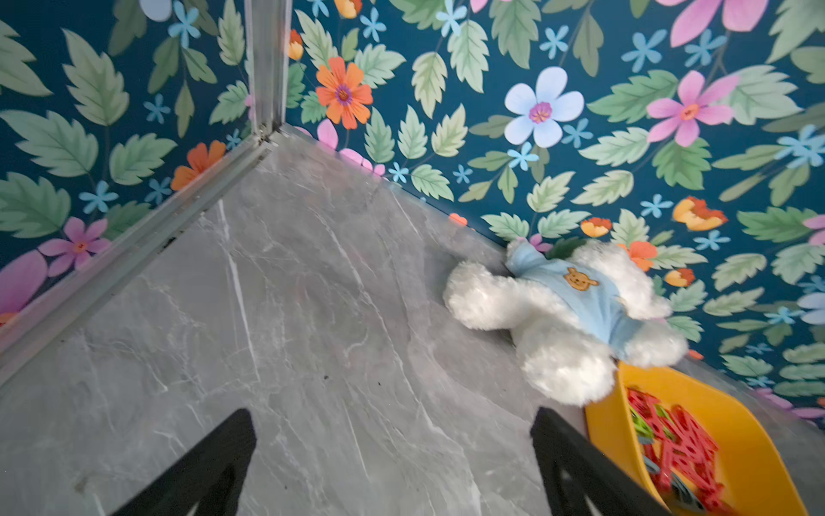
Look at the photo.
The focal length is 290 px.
What's the lateral misalignment of the blue shirt at [585, 289] relative to the jaws? Reply in plain English.
The side offset from the fingertips to the blue shirt at [585, 289] works out to 21.9 cm to the right.
how far till the fingertips are even with the blue shirt at [585, 289]
Reply in plain English.
For the fingertips to be even with the blue shirt at [585, 289], the arm must advance 22.5 cm.
